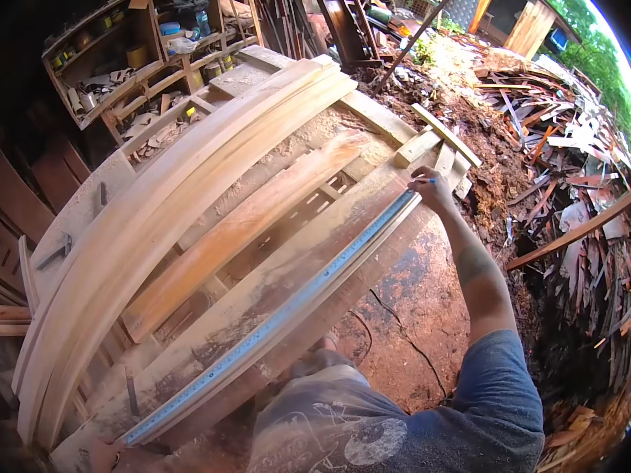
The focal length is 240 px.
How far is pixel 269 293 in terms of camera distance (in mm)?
539

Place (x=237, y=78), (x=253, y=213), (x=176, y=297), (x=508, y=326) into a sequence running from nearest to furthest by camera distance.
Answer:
(x=508, y=326), (x=176, y=297), (x=253, y=213), (x=237, y=78)

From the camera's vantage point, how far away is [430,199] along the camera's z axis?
0.47 m

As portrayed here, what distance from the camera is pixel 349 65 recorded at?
205.0 cm

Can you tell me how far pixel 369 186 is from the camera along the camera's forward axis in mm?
667

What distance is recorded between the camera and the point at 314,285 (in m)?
0.46

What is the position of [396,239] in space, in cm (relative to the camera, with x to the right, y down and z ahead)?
(21.8, 0.6, 62.8)

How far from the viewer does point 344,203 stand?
64.8cm

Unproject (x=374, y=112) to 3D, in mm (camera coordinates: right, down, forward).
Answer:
(228, -478, 832)

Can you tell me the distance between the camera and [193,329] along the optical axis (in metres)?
0.48

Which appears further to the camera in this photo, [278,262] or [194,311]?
[194,311]

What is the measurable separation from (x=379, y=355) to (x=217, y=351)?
43.10 inches

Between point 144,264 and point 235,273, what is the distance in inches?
17.57

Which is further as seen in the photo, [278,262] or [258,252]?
[258,252]

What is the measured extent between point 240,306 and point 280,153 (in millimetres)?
486

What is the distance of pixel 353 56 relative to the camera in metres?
2.19

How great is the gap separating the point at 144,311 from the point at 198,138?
1.529ft

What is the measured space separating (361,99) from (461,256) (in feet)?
2.47

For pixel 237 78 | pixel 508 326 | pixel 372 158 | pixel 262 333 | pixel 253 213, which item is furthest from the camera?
pixel 237 78

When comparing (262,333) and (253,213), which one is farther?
(253,213)

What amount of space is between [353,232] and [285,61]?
0.91 metres

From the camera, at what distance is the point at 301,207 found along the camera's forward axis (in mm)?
1069

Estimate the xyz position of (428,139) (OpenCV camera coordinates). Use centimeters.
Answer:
(40.2, -34.7, 74.8)
